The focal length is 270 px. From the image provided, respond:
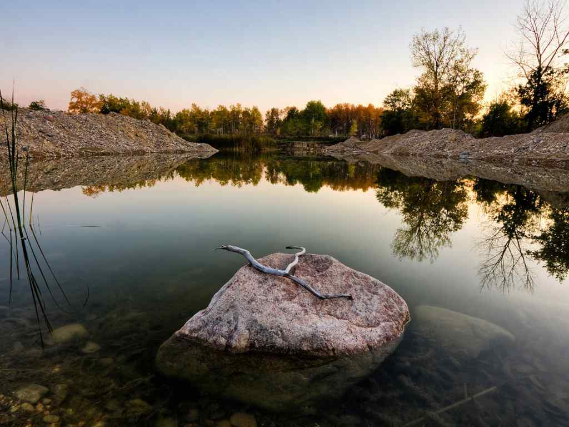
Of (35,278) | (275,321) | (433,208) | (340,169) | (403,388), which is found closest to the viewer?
(403,388)

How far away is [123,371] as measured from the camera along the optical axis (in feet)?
9.52

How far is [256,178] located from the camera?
752 inches

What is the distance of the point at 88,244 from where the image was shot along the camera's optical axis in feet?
21.0

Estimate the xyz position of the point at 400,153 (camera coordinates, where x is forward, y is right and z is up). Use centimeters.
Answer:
(4453, 1933, 992)

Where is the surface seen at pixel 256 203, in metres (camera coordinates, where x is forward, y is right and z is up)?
(11.19, -1.15, 0.43)

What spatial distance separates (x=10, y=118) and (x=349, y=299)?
1776 inches

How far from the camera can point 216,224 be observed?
822 centimetres

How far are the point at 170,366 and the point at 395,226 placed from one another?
7099 millimetres

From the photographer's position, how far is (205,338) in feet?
10.7

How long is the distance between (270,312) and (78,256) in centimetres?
476

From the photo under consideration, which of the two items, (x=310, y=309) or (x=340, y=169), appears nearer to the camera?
(x=310, y=309)

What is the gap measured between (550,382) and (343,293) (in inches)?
92.0

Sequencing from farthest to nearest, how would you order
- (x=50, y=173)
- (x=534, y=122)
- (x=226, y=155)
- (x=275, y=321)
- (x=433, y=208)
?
(x=226, y=155) → (x=534, y=122) → (x=50, y=173) → (x=433, y=208) → (x=275, y=321)

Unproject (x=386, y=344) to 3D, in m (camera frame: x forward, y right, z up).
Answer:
(3.45, 1.31, -1.69)

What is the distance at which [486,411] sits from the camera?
8.25 feet

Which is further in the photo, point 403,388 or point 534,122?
point 534,122

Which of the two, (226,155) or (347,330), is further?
(226,155)

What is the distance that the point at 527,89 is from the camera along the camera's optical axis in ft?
104

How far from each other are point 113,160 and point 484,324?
32889 millimetres

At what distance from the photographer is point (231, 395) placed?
8.77ft

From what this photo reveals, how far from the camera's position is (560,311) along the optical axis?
4.09 metres

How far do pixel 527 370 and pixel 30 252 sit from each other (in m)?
8.56
